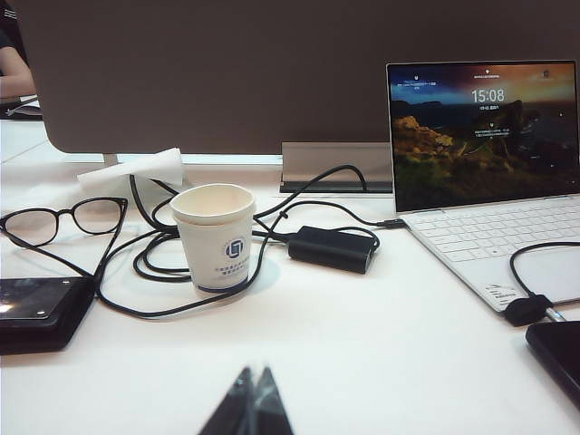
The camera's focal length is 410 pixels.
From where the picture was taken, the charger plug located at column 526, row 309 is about 36.0 cm away.
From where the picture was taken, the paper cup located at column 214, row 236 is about 35.5 cm away.
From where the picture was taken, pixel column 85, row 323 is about 36.5 cm away.
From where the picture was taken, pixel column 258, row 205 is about 59.6 cm away.
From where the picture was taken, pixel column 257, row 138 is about 72.7 cm away.
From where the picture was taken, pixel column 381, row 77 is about 67.7 cm away.
